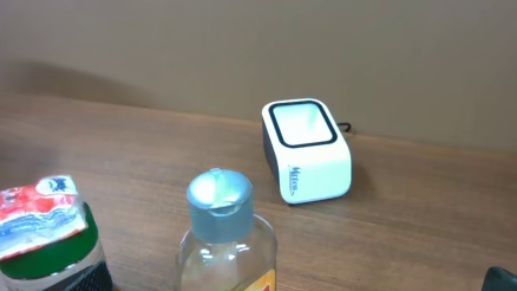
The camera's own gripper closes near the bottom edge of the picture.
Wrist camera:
pre-approach end effector alignment for the bottle at (224, 288): 0.035 metres to the left and 0.070 metres down
fingers to the bottle at (224, 288) forward along the gripper's axis: 0.069 metres
